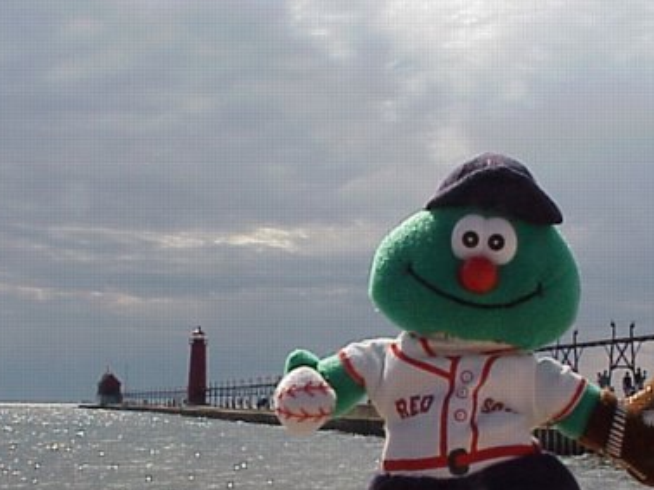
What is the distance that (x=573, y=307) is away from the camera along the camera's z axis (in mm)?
3089

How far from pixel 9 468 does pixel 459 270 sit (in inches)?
1187

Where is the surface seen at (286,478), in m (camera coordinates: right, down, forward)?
(-0.92, 5.30, 25.46)

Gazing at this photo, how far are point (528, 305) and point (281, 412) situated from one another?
2.39ft

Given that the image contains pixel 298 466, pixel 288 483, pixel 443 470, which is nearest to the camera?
pixel 443 470

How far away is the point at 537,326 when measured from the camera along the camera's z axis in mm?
3015

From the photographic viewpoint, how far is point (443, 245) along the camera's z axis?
302cm

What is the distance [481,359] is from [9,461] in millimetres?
33930

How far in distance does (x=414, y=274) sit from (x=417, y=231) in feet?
0.41

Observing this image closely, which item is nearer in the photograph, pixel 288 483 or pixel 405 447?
pixel 405 447

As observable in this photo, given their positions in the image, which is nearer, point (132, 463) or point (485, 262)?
point (485, 262)

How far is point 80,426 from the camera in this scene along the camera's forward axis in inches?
3095

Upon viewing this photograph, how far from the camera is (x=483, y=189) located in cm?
303

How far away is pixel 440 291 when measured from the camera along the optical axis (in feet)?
9.84

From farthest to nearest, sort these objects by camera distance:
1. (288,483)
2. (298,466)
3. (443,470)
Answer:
(298,466), (288,483), (443,470)

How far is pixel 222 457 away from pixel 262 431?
27507 mm

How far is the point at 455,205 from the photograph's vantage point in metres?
3.05

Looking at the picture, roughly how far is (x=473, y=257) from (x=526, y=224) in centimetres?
19

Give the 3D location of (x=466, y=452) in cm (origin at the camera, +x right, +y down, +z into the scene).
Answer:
(37, 55, 295)

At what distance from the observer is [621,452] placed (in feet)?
10.0

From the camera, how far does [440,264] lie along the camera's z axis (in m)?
3.00

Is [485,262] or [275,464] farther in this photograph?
[275,464]

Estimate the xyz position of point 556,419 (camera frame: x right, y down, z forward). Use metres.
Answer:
(0.65, 0.49, 3.15)
